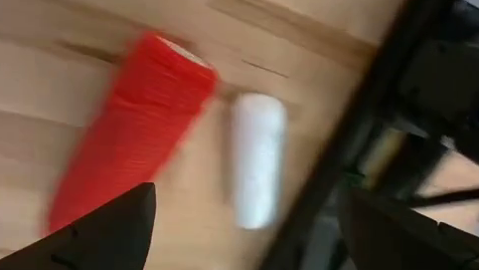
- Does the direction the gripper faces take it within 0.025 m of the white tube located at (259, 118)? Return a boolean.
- True
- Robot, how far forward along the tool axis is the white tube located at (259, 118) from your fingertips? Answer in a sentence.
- Measured along the approach axis, the fingertips are short of the white tube located at (259, 118) by 0.087 m.
